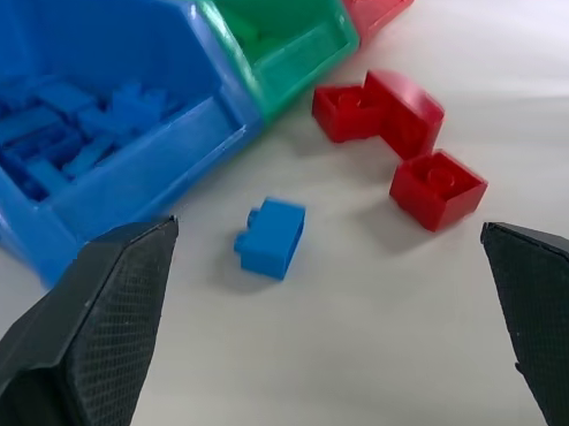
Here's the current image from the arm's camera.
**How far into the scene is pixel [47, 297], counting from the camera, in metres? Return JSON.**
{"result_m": 0.066}

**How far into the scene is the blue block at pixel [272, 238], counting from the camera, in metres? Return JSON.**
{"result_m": 0.186}

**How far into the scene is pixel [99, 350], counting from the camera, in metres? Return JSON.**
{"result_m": 0.065}

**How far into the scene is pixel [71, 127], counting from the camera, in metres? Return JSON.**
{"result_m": 0.231}

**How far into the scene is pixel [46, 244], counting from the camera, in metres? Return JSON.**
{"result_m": 0.145}

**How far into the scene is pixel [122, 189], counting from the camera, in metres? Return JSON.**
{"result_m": 0.166}

